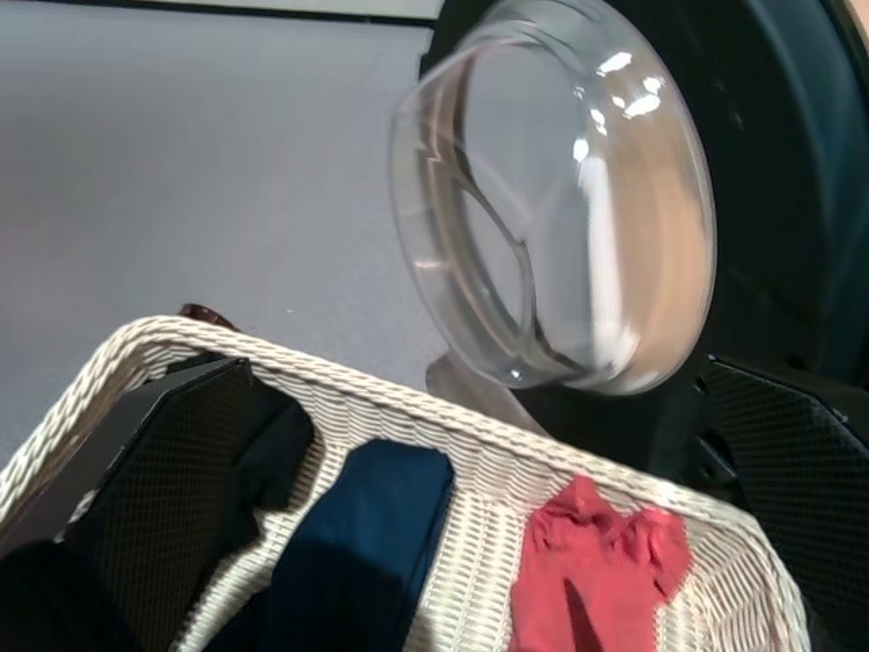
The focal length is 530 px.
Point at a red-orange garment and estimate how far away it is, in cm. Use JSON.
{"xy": [599, 571], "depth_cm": 32.1}
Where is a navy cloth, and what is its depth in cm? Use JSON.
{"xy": [350, 571], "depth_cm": 28.9}
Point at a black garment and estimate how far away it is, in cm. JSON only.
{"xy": [56, 605], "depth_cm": 5.7}
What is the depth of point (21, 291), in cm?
92.1
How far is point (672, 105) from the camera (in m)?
0.267
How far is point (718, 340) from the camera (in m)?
0.298
